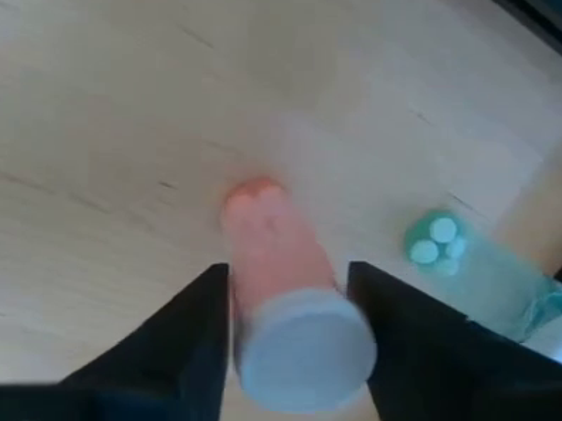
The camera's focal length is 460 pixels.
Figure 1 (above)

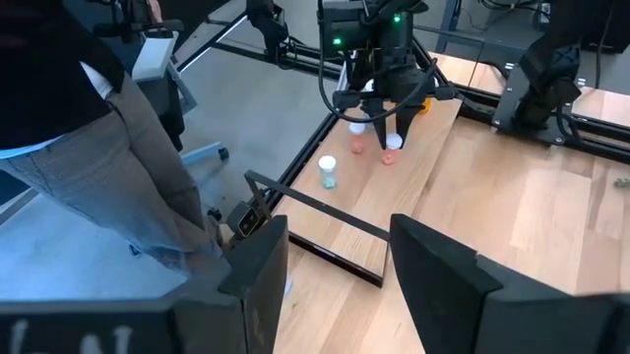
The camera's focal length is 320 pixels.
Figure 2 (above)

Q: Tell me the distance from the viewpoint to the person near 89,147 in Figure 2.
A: 0.609 metres
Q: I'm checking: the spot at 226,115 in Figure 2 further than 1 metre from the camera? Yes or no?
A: yes
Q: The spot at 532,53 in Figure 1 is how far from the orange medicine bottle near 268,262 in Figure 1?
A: 0.108 metres
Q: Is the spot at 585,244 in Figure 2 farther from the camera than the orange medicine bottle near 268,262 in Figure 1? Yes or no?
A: yes
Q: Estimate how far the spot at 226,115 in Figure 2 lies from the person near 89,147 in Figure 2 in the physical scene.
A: 1.476 metres
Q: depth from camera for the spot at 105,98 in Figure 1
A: 0.113 metres
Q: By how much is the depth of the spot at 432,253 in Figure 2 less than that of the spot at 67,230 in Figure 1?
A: 0.048 metres
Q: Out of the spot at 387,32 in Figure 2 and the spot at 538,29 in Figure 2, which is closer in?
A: the spot at 387,32 in Figure 2
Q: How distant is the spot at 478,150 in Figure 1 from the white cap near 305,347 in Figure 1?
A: 0.103 metres
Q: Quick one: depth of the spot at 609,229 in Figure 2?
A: 0.497 metres
